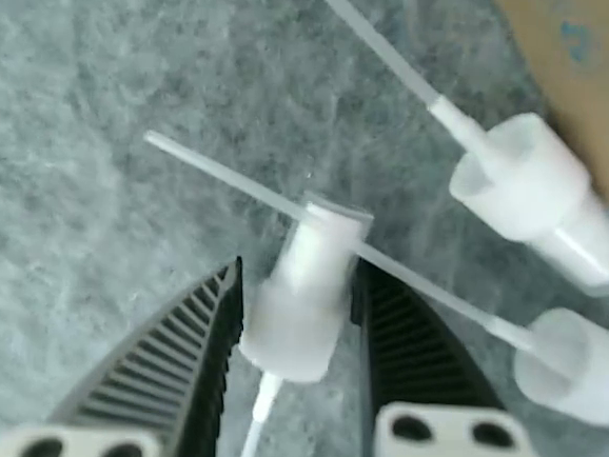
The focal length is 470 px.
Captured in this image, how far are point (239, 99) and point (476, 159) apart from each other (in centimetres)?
6.2

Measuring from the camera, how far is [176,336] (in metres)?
0.100

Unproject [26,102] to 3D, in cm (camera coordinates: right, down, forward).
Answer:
(-7.5, -3.4, 12.7)

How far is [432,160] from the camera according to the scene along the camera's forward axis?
125 mm

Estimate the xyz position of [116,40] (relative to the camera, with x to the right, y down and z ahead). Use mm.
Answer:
(-49, -49, 123)

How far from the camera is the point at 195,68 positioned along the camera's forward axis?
0.404 feet

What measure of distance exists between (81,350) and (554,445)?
14.1cm

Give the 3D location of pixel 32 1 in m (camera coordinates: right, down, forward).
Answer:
(-0.071, -0.059, 0.121)

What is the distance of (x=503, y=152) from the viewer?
0.112 m

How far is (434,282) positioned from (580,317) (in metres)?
0.036

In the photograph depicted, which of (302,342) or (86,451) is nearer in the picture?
(86,451)

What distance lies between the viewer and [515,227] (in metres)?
0.116

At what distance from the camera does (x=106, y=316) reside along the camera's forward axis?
5.51 inches

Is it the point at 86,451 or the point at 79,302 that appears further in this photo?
the point at 79,302

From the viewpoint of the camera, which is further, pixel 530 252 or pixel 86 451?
pixel 530 252

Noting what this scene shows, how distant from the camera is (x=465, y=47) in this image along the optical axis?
119mm

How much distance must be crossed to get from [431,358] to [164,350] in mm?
53

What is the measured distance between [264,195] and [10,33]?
79 mm

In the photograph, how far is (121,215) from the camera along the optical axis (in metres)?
0.133

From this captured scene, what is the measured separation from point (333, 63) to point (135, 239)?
0.073 metres

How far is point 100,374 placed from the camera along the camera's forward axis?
0.292 feet
